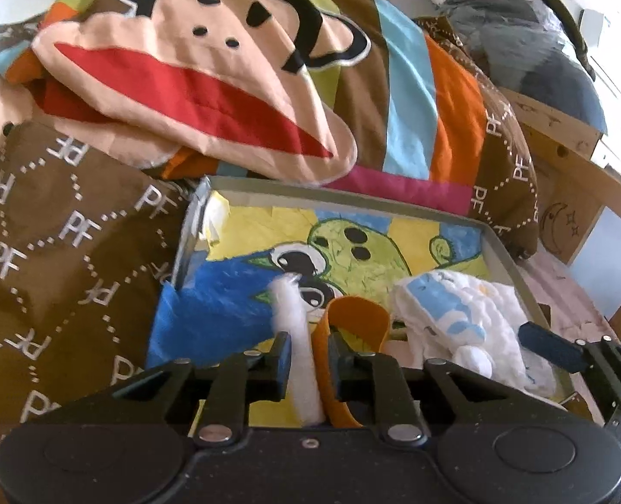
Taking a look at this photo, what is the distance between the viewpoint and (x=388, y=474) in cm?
4.6

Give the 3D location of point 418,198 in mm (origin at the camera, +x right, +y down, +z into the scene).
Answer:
(124, -62, 356)

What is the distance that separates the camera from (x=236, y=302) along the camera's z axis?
25.0 centimetres

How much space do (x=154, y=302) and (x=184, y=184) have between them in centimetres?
12.8

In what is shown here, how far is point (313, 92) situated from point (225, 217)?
0.153 metres

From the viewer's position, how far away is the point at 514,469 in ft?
0.133

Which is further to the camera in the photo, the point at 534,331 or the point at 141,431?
the point at 534,331

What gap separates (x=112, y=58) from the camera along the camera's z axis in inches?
8.22

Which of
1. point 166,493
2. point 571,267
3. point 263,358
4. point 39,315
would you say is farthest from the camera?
point 571,267

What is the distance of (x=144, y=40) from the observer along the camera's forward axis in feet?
0.734

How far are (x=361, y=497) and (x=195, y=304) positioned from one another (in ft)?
0.666

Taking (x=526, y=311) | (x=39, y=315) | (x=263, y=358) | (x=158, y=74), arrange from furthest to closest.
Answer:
(x=526, y=311) → (x=158, y=74) → (x=39, y=315) → (x=263, y=358)

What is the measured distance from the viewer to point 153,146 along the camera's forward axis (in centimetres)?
26.4

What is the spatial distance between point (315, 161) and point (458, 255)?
0.205m

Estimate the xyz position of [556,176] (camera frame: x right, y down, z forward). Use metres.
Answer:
(0.504, -0.161, 0.508)

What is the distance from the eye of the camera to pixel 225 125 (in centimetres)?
28.5

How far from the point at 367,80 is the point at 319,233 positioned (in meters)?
0.183

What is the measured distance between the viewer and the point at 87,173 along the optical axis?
22.2cm

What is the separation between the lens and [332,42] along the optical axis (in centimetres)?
31.0

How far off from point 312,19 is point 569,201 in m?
0.559

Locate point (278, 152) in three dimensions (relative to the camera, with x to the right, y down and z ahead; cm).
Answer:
(-3.2, -9.8, 30.7)

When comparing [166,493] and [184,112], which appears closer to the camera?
[166,493]
